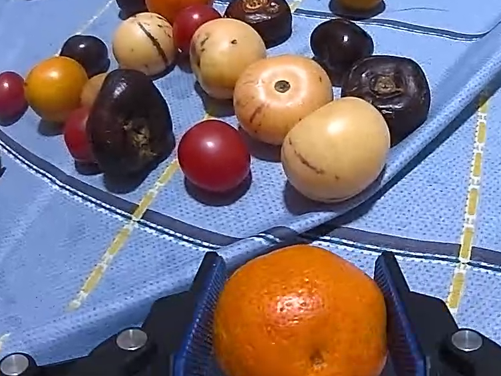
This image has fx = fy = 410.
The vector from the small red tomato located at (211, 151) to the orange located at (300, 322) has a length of 0.092 m.
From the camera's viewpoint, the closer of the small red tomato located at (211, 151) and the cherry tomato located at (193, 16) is the small red tomato.
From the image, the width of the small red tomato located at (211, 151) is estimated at 0.032 m.
